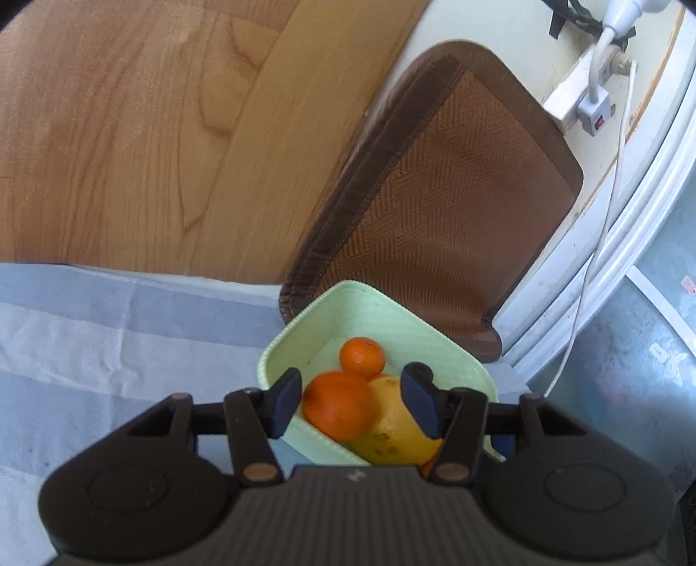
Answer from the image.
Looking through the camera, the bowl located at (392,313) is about 293 millimeters away.
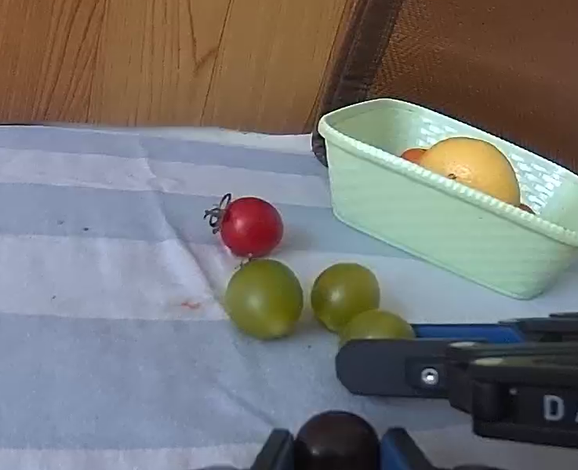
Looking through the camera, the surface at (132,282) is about 228 millimeters away.
